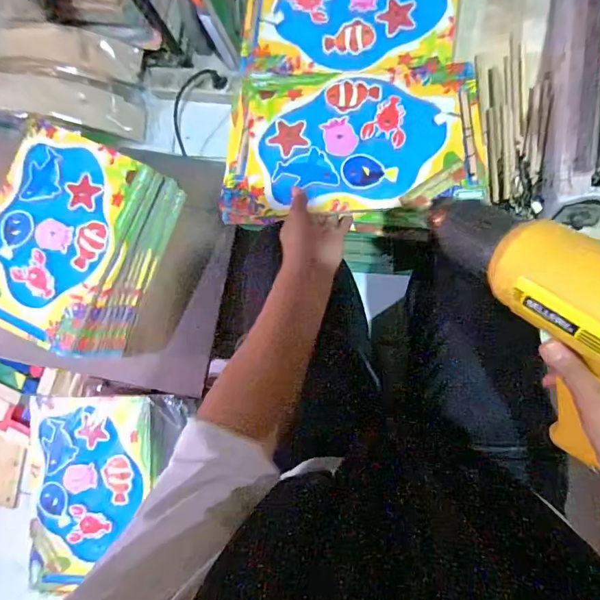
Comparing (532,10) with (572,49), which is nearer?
(572,49)

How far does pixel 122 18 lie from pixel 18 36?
198mm

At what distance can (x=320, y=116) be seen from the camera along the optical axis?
0.588 metres

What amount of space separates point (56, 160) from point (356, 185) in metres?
0.467

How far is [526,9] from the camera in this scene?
59.6 centimetres

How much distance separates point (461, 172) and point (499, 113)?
129 millimetres

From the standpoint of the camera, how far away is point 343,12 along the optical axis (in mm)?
639

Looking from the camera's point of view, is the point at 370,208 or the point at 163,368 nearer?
the point at 370,208

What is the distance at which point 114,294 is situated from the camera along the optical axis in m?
0.710

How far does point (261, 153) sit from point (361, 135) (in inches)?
5.28

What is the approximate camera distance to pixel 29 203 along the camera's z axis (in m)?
0.708

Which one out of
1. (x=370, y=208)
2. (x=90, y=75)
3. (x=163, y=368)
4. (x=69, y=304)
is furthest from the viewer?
(x=90, y=75)

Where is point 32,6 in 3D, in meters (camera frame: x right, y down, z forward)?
(-0.517, -0.575, 0.955)

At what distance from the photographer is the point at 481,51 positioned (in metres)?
0.602

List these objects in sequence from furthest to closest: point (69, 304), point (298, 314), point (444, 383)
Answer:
point (69, 304), point (444, 383), point (298, 314)

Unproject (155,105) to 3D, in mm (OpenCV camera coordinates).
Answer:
(-334, -460, 1098)

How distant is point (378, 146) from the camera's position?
0.562m

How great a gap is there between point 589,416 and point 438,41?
546mm

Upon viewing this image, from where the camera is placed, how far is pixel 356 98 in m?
0.587

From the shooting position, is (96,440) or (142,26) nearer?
(96,440)

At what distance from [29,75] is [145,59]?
0.232 metres

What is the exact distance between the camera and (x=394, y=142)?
0.559 metres

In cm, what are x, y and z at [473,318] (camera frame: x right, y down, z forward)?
(20.4, 2.2, 46.9)
